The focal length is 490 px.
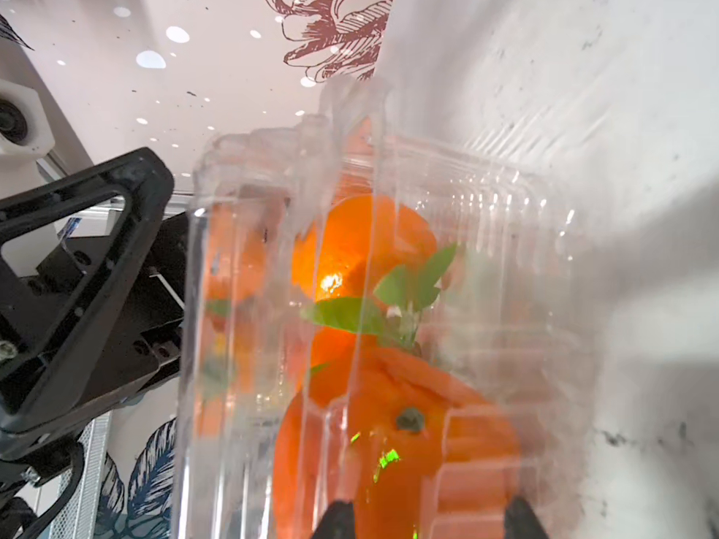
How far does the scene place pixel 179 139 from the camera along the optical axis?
2.431ft

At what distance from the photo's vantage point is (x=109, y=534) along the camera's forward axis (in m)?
0.807

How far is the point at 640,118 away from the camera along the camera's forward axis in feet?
0.323

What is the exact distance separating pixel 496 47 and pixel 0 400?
0.192 m

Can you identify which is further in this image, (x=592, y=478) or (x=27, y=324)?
(x=27, y=324)

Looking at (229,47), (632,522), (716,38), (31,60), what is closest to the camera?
(716,38)

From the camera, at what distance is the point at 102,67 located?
0.602m

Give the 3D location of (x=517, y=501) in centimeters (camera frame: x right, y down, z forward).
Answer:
(3.0, 4.0, 9.0)

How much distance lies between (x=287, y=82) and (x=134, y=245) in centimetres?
48.3

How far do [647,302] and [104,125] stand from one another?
76.5 cm

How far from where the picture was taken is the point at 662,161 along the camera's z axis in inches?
3.61

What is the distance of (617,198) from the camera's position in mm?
106

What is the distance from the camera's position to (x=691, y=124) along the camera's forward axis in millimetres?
84

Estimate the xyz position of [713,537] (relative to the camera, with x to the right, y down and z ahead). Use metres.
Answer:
(0.061, 0.043, 0.080)

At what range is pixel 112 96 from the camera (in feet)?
2.145

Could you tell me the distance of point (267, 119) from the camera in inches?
26.68

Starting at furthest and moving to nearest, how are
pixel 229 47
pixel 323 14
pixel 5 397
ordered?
pixel 229 47, pixel 323 14, pixel 5 397

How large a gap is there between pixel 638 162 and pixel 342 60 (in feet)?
1.641

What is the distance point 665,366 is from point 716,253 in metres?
0.024

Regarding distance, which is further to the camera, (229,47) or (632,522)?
(229,47)

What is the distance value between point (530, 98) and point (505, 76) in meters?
0.024

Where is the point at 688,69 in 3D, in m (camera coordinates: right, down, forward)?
(0.064, -0.036, 0.085)
